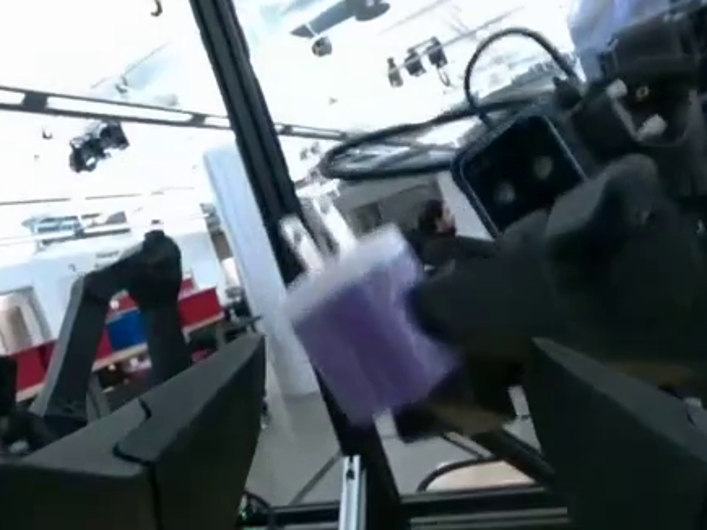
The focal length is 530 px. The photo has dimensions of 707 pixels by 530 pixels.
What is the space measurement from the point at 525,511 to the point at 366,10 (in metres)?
4.092

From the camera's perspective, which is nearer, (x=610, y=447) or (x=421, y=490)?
(x=610, y=447)

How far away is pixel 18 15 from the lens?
306.6 cm

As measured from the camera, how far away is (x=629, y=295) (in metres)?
0.144

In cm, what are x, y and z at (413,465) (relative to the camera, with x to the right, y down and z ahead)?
(7.6, 25.4, 66.7)

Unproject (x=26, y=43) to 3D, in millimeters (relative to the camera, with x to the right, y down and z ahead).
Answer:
(-2027, -1376, 3231)

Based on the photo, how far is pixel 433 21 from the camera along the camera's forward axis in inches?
165.93

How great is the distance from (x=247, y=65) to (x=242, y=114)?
0.052 metres

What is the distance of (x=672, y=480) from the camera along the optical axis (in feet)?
0.216

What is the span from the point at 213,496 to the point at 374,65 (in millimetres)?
4431

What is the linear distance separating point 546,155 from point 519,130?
0.048 feet

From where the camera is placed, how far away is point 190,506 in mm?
70

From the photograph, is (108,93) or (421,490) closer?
(421,490)

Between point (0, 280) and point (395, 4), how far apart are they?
361.7 cm

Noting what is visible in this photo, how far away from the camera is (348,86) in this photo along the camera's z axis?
4.189m

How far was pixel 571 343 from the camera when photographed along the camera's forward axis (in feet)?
0.429

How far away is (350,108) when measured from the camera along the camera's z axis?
4.206 metres

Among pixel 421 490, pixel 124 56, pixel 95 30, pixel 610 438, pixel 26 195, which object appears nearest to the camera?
pixel 610 438

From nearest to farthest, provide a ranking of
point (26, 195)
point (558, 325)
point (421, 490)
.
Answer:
point (558, 325), point (421, 490), point (26, 195)

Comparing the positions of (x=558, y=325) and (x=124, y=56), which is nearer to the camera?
(x=558, y=325)

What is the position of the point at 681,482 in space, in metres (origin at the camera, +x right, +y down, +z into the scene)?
(0.040, 0.026, 0.064)

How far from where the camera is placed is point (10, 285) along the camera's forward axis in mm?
3848

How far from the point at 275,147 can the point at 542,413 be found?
0.486 meters
